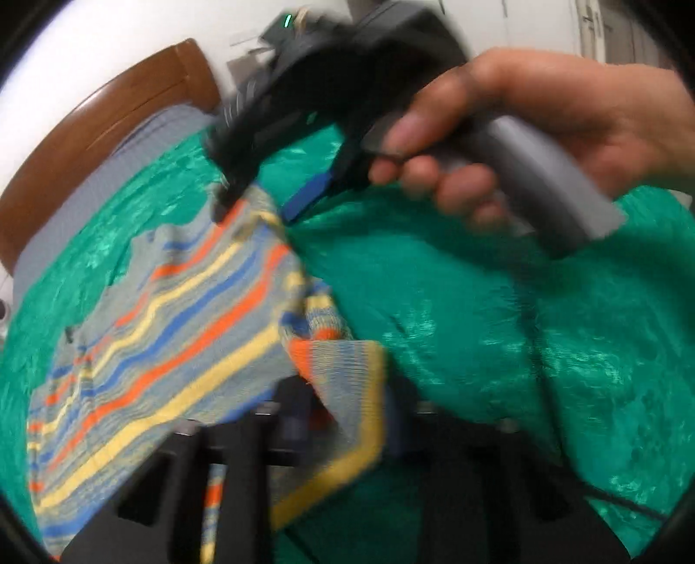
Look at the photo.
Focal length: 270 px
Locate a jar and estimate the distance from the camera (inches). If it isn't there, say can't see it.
can't see it

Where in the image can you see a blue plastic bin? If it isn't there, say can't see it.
can't see it

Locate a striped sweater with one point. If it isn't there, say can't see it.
(183, 320)

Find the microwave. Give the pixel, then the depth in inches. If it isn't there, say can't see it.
can't see it

